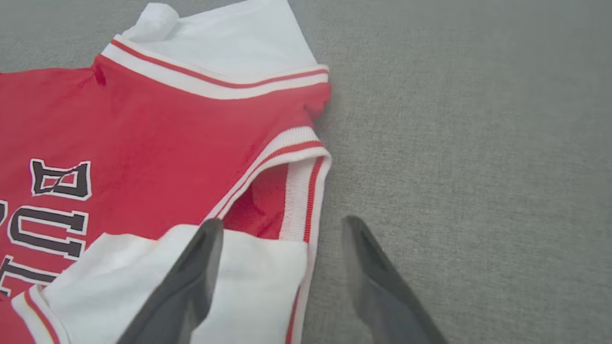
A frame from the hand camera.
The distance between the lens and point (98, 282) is 0.150 m.
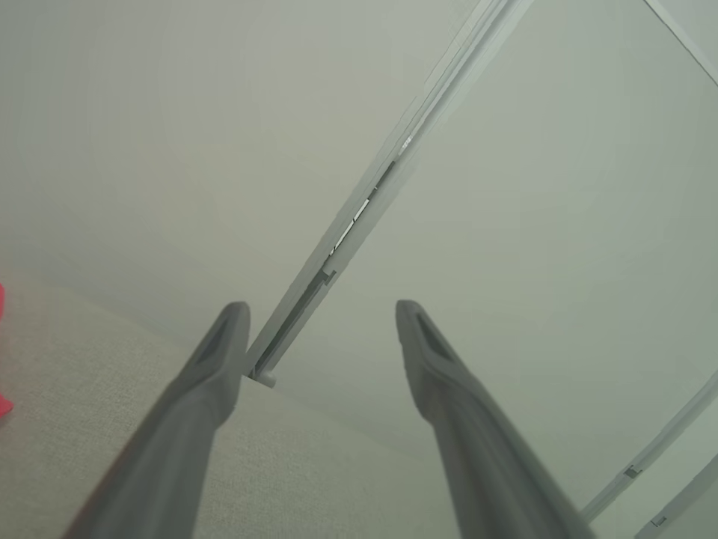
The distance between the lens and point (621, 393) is 0.958 m.
